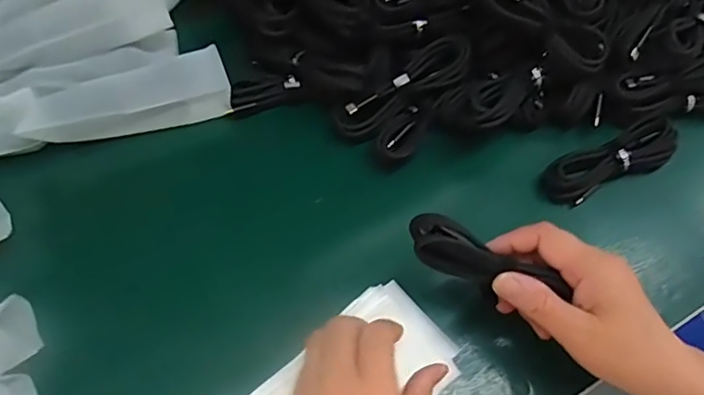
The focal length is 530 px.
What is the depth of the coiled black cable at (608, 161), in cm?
41.3
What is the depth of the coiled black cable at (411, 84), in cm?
41.2
